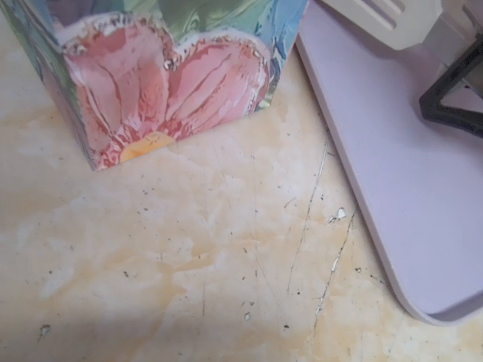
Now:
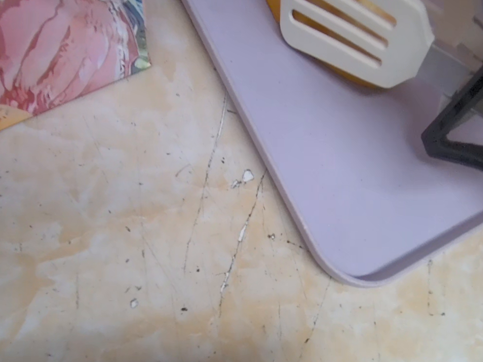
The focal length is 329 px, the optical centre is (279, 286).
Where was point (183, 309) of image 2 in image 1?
[286, 326]
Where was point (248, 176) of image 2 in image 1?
[341, 214]
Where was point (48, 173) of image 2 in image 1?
[184, 194]
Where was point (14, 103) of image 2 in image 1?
[166, 131]
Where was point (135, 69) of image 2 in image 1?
[257, 108]
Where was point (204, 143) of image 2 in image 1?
[308, 180]
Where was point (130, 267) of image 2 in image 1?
[245, 284]
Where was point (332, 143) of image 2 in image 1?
[412, 192]
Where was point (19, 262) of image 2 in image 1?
[159, 270]
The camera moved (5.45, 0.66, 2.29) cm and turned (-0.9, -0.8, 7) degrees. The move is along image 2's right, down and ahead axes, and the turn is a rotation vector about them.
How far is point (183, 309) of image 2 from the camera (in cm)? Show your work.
In image 1: (286, 326)
Lens distortion: small
Corrected for the turn = (286, 326) rotated by (0.9, 0.8, -7) degrees = (295, 319)
Shift in x = 295 − 183 = 112 px
Pixels from centre = 295 − 279 = 16 px
Depth = (focal length × move right − pixels from centre × move ahead) ÷ shift = (329 × 5.45 − 16 × 2.29) ÷ 112 = (1793.05 − 36.64) ÷ 112 = 1756.41 ÷ 112 = 15.7 cm
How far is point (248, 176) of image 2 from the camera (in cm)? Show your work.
In image 1: (341, 214)
Lens distortion: small, but non-square pixels can throw off triangulation
Estimated depth ≈ 18.5 cm
